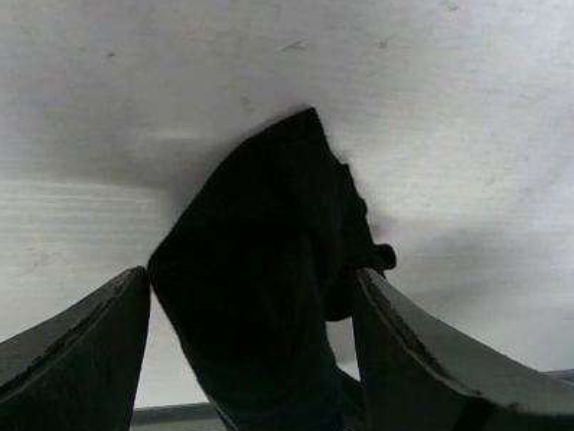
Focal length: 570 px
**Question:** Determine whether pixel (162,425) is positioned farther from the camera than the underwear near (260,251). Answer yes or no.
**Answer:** yes

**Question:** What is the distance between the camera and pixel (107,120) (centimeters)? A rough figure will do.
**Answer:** 15 centimeters

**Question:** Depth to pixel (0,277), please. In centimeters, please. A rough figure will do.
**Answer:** 18 centimeters

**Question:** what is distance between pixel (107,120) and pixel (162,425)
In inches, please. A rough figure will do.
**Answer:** 8 inches

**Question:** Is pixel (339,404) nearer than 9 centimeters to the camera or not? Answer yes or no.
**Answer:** no

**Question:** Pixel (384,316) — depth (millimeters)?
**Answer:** 109 millimeters

